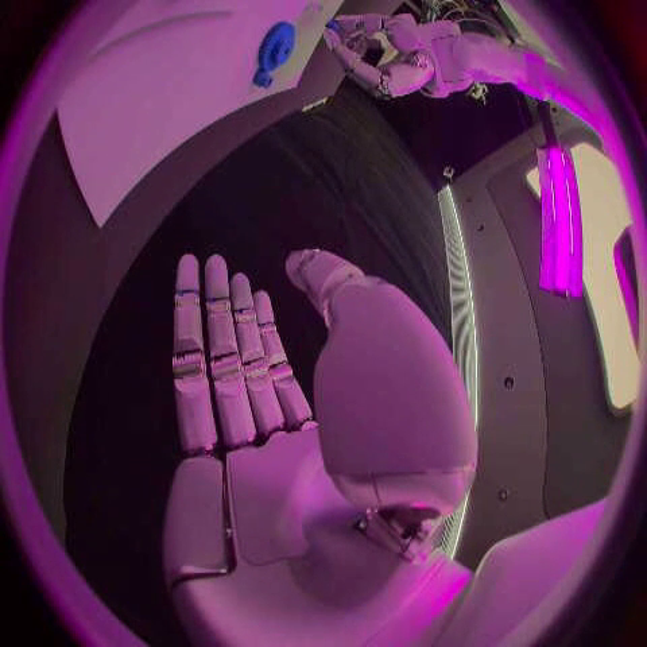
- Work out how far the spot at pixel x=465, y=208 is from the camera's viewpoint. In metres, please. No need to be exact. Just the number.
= 1.7
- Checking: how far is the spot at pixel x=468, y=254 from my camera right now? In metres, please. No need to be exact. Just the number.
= 1.6
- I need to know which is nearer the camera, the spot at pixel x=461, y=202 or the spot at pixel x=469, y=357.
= spot at pixel x=469, y=357
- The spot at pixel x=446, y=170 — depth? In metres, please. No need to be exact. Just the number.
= 1.9
